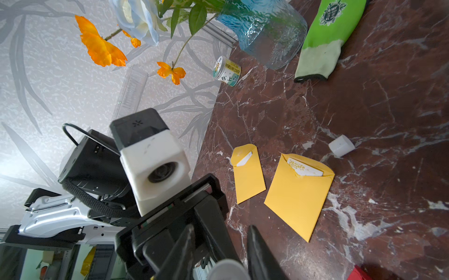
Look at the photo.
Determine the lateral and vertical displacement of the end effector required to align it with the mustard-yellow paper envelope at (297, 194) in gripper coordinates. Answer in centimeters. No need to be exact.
14 centimeters right, 12 centimeters down
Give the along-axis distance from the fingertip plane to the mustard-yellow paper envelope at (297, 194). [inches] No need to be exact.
around 6 inches
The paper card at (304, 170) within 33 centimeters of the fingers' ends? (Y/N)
Y
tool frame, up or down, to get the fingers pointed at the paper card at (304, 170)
down
